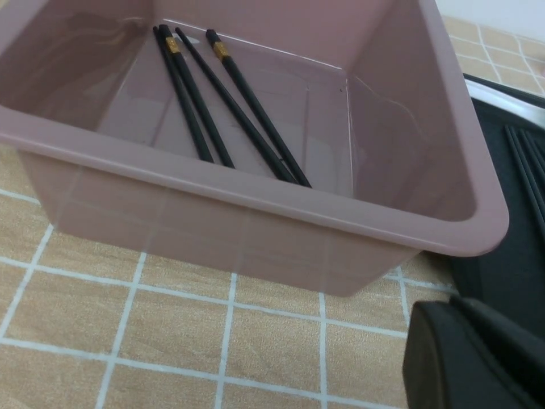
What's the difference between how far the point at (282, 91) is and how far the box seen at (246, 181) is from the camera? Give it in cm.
21.0 cm.
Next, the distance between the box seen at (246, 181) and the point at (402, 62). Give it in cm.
20.8 cm.
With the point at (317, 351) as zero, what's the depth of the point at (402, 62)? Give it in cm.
9.7 cm.
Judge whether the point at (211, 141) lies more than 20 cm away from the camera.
Yes.
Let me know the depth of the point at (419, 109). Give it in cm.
30.5 cm.
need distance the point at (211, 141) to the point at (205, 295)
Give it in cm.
11.6 cm.
